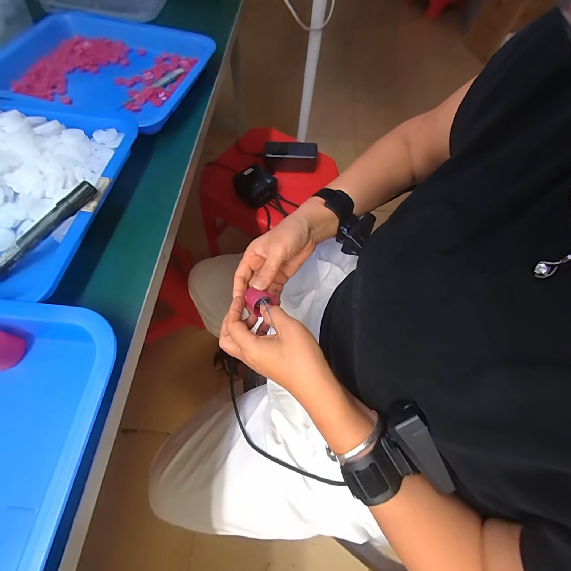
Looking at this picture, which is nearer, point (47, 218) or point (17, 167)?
point (47, 218)

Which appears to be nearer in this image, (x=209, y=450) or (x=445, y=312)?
(x=445, y=312)

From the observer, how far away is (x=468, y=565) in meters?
0.201

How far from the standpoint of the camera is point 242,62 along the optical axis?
112.2 centimetres

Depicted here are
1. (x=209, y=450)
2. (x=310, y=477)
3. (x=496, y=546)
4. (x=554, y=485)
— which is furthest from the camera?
(x=209, y=450)

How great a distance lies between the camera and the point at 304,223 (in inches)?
13.36

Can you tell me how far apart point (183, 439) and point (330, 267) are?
405 mm

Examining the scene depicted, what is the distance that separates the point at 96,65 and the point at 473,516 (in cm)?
72.0

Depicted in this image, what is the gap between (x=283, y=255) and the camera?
32.0 cm

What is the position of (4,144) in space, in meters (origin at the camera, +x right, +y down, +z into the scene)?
(-0.308, -0.155, 0.284)

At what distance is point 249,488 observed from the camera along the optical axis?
392 mm

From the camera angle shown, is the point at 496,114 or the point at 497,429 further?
the point at 496,114

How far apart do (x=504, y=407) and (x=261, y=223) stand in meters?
0.544

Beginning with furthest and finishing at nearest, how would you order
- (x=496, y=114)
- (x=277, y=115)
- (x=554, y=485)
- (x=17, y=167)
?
(x=277, y=115)
(x=17, y=167)
(x=496, y=114)
(x=554, y=485)

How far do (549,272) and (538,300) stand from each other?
20mm

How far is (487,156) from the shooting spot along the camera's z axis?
241 millimetres

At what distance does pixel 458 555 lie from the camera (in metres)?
0.208

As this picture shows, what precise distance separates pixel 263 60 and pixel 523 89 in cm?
133.0

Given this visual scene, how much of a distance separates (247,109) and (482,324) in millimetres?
1626

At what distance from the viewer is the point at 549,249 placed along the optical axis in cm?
18.0

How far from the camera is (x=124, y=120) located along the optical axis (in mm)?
325

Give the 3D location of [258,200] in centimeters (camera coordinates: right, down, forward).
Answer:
(-6.5, -20.2, 61.4)

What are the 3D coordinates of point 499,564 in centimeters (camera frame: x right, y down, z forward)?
(15.7, 20.4, 19.0)
